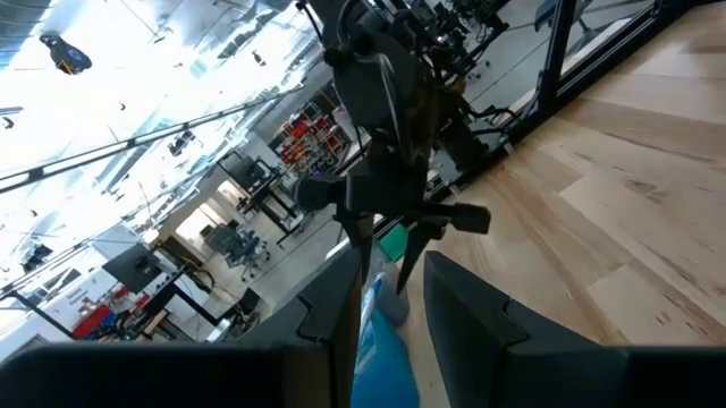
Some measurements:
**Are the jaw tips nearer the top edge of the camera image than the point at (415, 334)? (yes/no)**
Yes

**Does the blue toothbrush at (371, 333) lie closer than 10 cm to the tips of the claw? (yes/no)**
No

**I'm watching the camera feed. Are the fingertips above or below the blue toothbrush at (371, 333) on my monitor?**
Above

